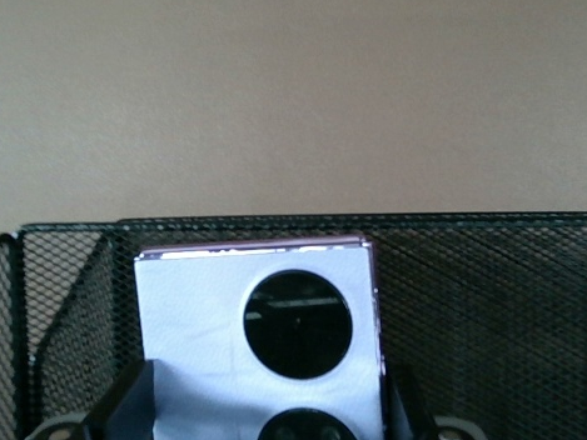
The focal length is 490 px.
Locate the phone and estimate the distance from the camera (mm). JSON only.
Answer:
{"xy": [265, 318], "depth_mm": 148}

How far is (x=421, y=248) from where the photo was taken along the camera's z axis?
218 mm

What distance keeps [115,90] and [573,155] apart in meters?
0.216

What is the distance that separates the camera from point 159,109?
0.234 metres

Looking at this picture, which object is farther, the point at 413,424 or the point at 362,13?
the point at 362,13

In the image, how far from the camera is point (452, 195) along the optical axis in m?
0.218

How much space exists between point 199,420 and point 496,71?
0.188 metres

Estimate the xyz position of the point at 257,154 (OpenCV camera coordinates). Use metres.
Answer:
(-0.017, -0.031, 0.229)

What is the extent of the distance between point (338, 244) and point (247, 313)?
0.035m

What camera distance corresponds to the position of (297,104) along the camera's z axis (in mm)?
226

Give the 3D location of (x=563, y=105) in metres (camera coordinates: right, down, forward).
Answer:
(0.121, -0.051, 0.211)

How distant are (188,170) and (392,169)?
0.316 ft

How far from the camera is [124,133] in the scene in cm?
23.7

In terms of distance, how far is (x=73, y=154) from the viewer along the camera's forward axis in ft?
0.789

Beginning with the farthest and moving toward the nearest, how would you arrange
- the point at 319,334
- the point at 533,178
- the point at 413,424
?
the point at 533,178 > the point at 319,334 > the point at 413,424

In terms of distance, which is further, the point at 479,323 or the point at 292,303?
the point at 479,323

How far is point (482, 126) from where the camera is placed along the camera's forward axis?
0.215 m

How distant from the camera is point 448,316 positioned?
0.713 ft
